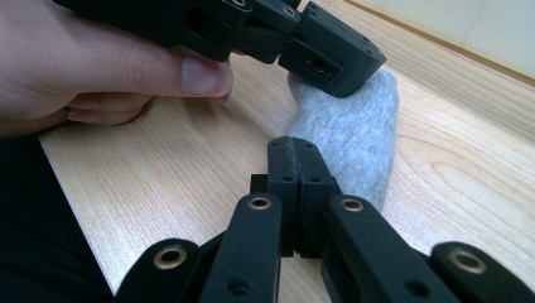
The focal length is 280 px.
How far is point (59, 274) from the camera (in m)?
0.170
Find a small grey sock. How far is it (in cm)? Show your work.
Pixel: (348, 124)
Endpoints: (305, 139), (394, 139)
Apparent size = 394 - 305 = 89 px
Actual size: about 3.4 cm
Depth = focal length * actual size / apparent size = 280 * 3.4 / 89 = 10.7 cm
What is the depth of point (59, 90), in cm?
10.0
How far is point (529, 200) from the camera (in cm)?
11.5
